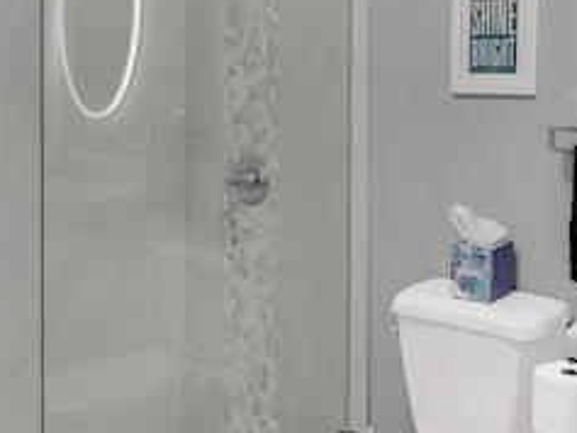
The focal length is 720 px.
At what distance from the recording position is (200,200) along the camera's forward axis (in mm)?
2256

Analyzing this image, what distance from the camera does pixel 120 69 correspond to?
2.03 m

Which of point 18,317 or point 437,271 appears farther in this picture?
point 18,317

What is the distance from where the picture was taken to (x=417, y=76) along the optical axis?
79.9 inches

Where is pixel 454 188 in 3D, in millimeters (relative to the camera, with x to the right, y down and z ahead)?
(467, -76, 1984)

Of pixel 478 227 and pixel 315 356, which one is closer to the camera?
pixel 478 227

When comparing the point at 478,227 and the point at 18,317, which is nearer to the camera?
the point at 478,227

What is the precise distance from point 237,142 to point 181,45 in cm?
33

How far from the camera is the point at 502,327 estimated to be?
168 cm

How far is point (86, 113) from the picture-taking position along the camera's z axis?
1986 mm

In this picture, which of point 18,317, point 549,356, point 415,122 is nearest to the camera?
point 549,356

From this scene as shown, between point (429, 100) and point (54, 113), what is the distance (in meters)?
0.96

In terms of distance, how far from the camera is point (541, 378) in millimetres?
1544

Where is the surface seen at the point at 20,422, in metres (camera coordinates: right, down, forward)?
(-0.75, 0.58, 2.52)

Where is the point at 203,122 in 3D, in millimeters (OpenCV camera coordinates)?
(-232, -282, 2188)

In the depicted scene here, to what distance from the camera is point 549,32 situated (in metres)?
1.72

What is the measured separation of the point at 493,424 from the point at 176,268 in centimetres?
101

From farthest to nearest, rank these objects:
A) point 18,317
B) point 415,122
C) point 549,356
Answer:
point 18,317
point 415,122
point 549,356

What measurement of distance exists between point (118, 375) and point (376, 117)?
998mm

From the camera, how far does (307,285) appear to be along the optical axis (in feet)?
7.55

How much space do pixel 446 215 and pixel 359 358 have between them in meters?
0.57

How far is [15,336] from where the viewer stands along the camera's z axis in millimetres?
2488

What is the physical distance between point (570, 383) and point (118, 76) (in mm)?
1375
